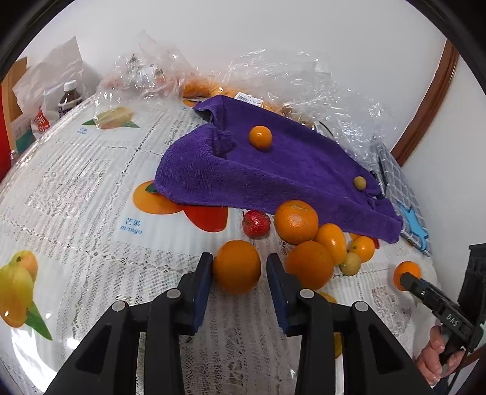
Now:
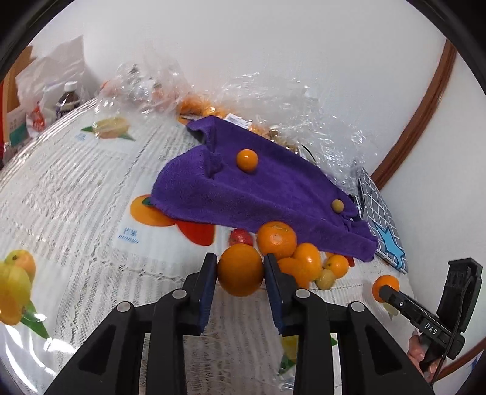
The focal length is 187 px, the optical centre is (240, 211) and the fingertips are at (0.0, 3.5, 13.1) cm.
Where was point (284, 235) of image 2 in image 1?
[304, 215]
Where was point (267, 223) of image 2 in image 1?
[285, 202]
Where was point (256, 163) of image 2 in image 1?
[270, 139]
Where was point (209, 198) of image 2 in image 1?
[218, 179]
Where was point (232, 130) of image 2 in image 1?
[243, 108]
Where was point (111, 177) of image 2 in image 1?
[113, 166]
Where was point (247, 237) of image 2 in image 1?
[262, 219]
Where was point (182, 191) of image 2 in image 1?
[187, 174]
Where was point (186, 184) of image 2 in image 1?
[192, 165]
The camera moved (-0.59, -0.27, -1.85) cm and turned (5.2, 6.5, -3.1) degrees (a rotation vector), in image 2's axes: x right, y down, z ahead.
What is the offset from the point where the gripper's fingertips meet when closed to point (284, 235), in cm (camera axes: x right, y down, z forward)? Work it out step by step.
Match in image 1: (304, 215)
Lens distortion: small
Corrected for the turn = (304, 215) rotated by (-5.2, -6.5, 3.1) degrees = (281, 234)
Shift in x = 281 - 284 = -3 px, too small to triangulate
Depth by eye ≈ 17.8 cm
Right of the camera = (x - centre x) × depth / focal length = (284 - 240) × 17.8 / 187 = 4.2 cm
Down from the camera = (y - centre y) × depth / focal length = (235 - 211) × 17.8 / 187 = 2.3 cm
Offset = (right, down, depth) - fingertips = (4.2, 2.3, 17.8) - (0.0, 3.5, 13.1) = (4.2, -1.2, 4.7) cm
Between the fingers? no
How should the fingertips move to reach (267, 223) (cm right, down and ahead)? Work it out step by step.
Match in image 1: (285, 202)
Lens distortion: small
Corrected for the turn = (285, 202) rotated by (-5.2, -6.5, 3.1) degrees = (263, 221)
Shift in x = 263 - 267 = -4 px, too small to triangulate
Depth by eye ≈ 19.1 cm
Right of the camera = (x - centre x) × depth / focal length = (267 - 240) × 19.1 / 187 = 2.8 cm
Down from the camera = (y - centre y) × depth / focal length = (223 - 211) × 19.1 / 187 = 1.2 cm
Offset = (right, down, depth) - fingertips = (2.8, 1.2, 19.1) - (0.0, 3.5, 13.1) = (2.8, -2.3, 6.0) cm
Between the fingers? no
